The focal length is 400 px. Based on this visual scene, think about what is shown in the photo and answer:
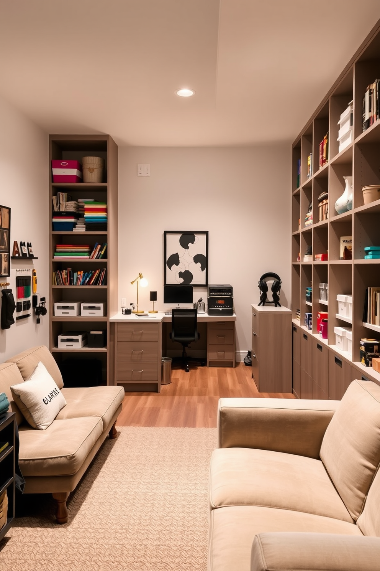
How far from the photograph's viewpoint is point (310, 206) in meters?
4.17

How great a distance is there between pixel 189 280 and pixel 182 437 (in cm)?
244

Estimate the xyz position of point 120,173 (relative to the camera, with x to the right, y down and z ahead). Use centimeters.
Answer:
(-91, -146, 519)

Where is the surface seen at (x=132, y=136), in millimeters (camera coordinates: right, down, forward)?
(-674, -1756, 4660)

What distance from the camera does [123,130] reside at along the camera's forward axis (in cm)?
443

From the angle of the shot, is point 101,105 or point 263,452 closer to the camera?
point 263,452

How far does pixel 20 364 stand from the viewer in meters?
2.81

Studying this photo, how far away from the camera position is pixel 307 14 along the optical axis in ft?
7.39

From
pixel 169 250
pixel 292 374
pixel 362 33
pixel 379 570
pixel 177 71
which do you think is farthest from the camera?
pixel 169 250

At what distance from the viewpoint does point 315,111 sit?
12.2ft

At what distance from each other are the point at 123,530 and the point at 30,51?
304 cm

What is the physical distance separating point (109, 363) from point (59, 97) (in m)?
2.74

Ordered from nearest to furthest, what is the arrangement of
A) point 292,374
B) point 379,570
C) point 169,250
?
point 379,570 → point 292,374 → point 169,250

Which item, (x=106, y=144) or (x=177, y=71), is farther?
(x=106, y=144)

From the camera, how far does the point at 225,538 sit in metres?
1.35

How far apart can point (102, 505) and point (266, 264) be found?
3.66 metres

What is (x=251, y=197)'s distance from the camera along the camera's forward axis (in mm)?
5230

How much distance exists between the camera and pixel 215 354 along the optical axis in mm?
5160

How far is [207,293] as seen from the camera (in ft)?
17.5

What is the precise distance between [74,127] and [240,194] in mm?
2203

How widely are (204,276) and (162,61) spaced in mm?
2896

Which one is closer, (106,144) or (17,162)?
(17,162)

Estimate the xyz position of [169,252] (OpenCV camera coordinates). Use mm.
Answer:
(-279, -442, 5285)
